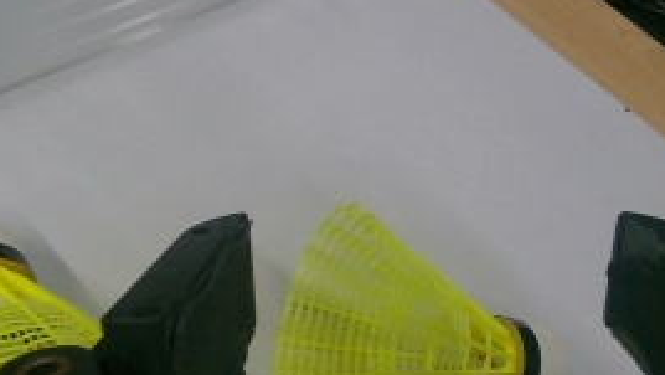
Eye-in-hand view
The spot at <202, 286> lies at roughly 7.4 cm from the camera.
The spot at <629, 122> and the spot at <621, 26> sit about 10.6 cm from each other.
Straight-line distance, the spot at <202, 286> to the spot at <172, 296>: 0.5 cm.
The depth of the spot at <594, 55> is 28.9 cm.
